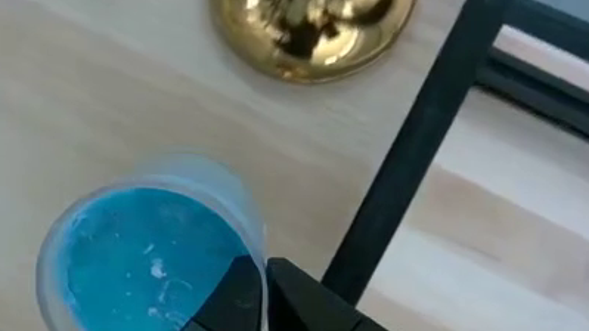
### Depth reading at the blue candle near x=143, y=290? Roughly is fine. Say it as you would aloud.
Twelve centimetres

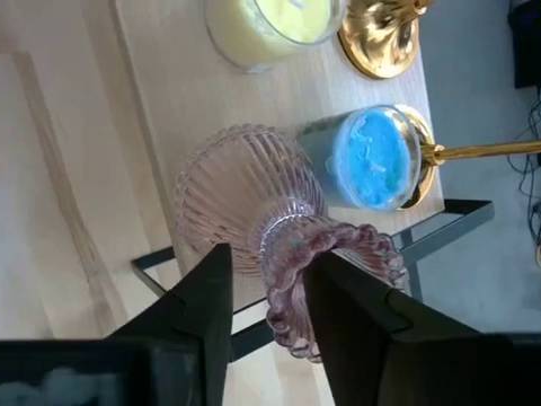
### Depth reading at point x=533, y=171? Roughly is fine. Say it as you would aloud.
Two hundred forty-five centimetres

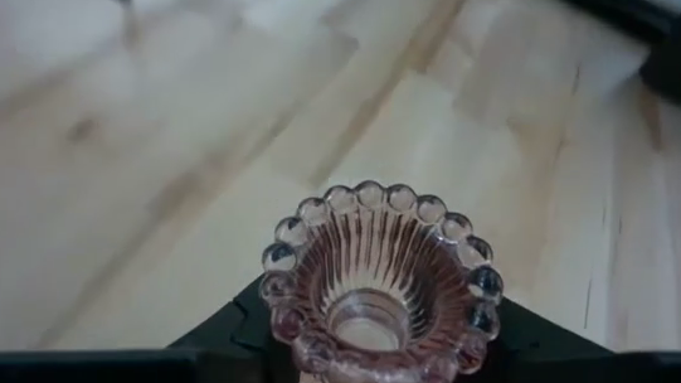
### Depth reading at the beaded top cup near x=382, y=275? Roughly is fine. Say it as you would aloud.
Nine centimetres

